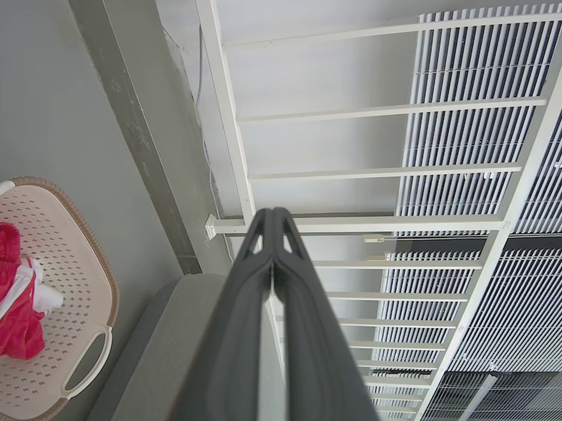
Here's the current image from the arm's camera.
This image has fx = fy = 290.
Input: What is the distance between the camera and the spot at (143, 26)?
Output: about 0.657 m
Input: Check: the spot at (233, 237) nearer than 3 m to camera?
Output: yes
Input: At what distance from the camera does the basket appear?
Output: about 0.429 m
